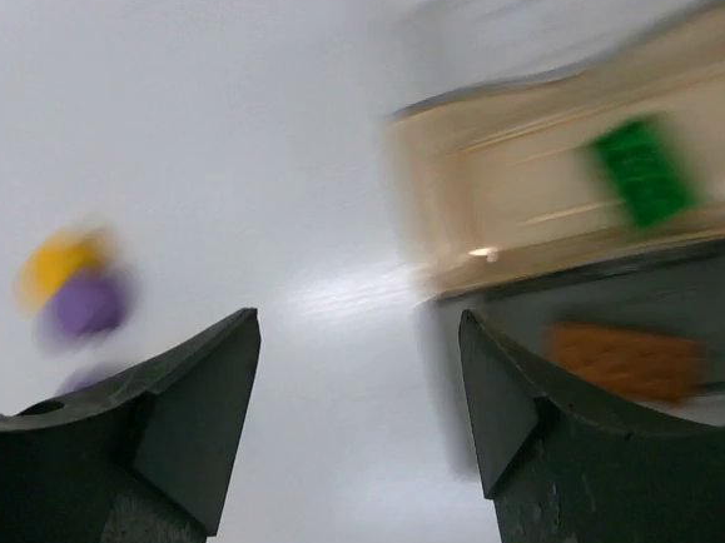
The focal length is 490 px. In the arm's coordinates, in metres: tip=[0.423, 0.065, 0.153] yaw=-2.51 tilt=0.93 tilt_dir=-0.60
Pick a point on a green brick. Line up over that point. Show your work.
Green brick: at (639, 162)
Spot straight below the gripper: (465, 291)
Gap right in the picture: about 0.083 m
Gap up in the picture: about 0.063 m
Picture right, in the arm's axes = (cos(yaw), sin(yaw)) = (cos(-2.51), sin(-2.51)) = (-0.807, -0.590)
Picture up, in the arm's axes = (-sin(yaw), cos(yaw)) = (0.590, -0.807)
Move = gap right * picture right + gap up * picture up = 0.083 * (-0.807, -0.590) + 0.063 * (0.590, -0.807) = (-0.030, -0.100) m
Target = tip + move = (0.423, 0.065) + (-0.030, -0.100) = (0.393, -0.035) m
Length of the move = sqrt((-0.030)^2 + (-0.100)^2) = 0.104 m
Lined up before moving (within 0.02 m)? 0.104 >= 0.02, so no
